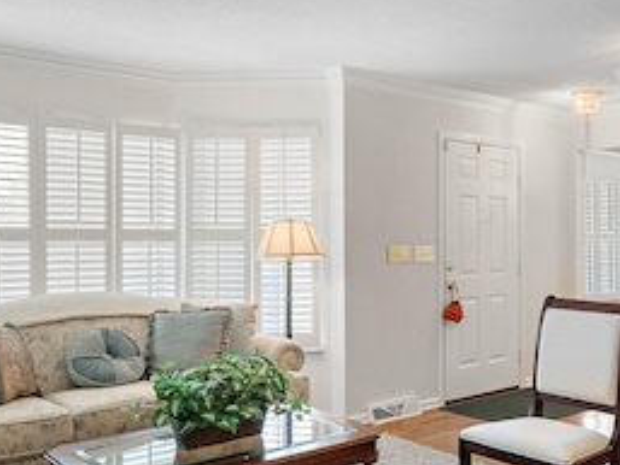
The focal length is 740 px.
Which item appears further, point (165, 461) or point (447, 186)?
point (447, 186)

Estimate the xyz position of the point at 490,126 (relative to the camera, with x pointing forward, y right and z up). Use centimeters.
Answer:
(600, 150, 87)

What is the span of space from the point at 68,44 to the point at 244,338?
2.03 metres

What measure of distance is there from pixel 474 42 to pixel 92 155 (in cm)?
255

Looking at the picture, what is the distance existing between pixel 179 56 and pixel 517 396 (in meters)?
3.63

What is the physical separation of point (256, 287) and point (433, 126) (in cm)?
180

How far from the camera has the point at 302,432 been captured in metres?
3.17

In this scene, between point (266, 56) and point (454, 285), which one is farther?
point (454, 285)

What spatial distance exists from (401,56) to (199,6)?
144cm

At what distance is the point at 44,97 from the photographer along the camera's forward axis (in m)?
4.93

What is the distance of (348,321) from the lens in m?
5.09

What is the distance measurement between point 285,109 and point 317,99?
23 centimetres

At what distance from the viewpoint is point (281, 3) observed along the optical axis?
3.71 m

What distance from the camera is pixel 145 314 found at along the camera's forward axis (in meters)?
4.65

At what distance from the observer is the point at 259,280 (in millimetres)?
5322

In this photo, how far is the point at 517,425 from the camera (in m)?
3.22

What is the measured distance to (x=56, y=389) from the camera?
4148mm

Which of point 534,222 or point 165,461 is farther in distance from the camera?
point 534,222

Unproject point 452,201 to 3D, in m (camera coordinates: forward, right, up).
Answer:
(5.71, 1.13, 0.24)

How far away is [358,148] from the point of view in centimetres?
518

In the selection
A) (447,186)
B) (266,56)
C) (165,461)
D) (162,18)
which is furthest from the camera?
(447,186)

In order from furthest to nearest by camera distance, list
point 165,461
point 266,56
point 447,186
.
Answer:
point 447,186
point 266,56
point 165,461

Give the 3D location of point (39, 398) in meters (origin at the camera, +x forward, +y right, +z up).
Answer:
(3.90, -1.34, -0.85)
